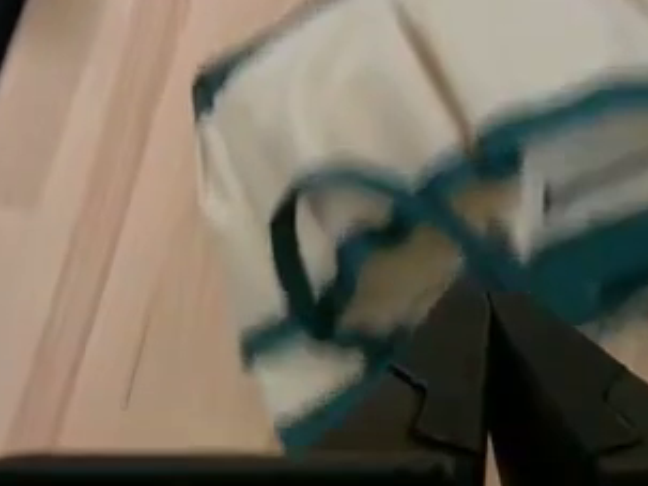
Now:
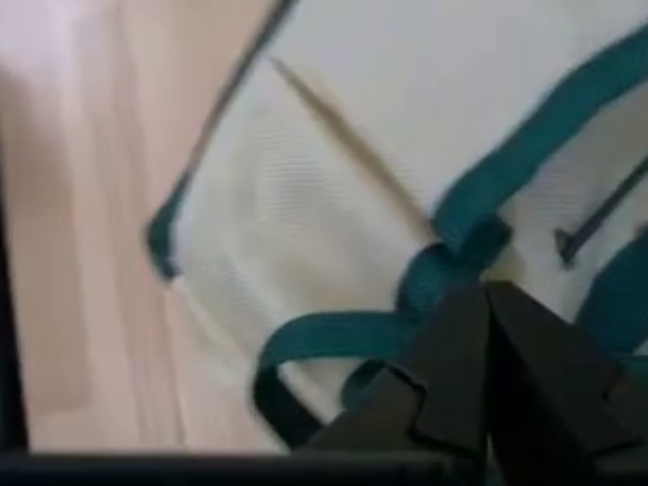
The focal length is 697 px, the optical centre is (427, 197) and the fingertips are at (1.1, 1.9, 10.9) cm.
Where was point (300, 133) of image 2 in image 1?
[386, 41]
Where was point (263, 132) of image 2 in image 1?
[355, 31]
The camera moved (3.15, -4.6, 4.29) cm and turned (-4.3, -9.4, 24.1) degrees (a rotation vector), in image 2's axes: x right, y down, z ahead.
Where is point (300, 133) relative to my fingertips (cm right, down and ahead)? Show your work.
Match in image 1: (386, 41)
Lens distortion: small
With the camera's turn undone = (386, 41) rotated by (4.3, 9.4, -24.1) degrees = (425, -6)
Disparity in y = -6 − 133 = -139 px
Pixels from centre = -6 − 197 = -203 px
Depth = (focal length × move down − pixels from centre × move ahead) ÷ disparity = (697 × (-4.6) − (-203) × 4.29) ÷ (-139) = (-3206.2 − (-870.87)) ÷ (-139) = -2335.33 ÷ (-139) = 16.8 cm
Right of the camera = (x − centre x) × depth ÷ focal length = (300 − 427) × 16.8 ÷ 697 = -3.1 cm
Down from the camera = (y − centre y) × depth ÷ focal length = (133 − 197) × 16.8 ÷ 697 = -1.5 cm
From the fingertips = (right, down, depth) − fingertips = (-3.1, -1.5, 16.8) − (1.1, 1.9, 10.9) = (-4.2, -3.4, 5.9) cm
Would closing now pinch that exact spot? no
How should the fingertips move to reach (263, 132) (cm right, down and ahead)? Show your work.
Match in image 1: (355, 31)
Lens distortion: small
With the camera's turn undone = (355, 31) rotated by (4.3, 9.4, -24.1) degrees = (393, -1)
Disparity in y = -1 − 132 = -133 px
Pixels from centre = -1 − 197 = -198 px
Depth = (focal length × move down − pixels from centre × move ahead) ÷ disparity = (697 × (-4.6) − (-198) × 4.29) ÷ (-133) = (-3206.2 − (-849.42)) ÷ (-133) = -2356.78 ÷ (-133) = 17.7 cm
Right of the camera = (x − centre x) × depth ÷ focal length = (263 − 427) × 17.7 ÷ 697 = -4.2 cm
Down from the camera = (y − centre y) × depth ÷ focal length = (132 − 197) × 17.7 ÷ 697 = -1.7 cm
From the fingertips = (right, down, depth) − fingertips = (-4.2, -1.7, 17.7) − (1.1, 1.9, 10.9) = (-5.3, -3.6, 6.8) cm
Would closing now pinch that exact spot? no
